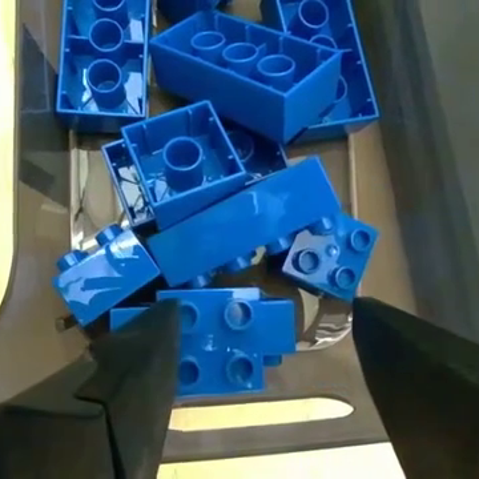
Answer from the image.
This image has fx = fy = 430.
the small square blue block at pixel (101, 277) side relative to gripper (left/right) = Left.
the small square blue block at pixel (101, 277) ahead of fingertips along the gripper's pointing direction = 3.6 cm.
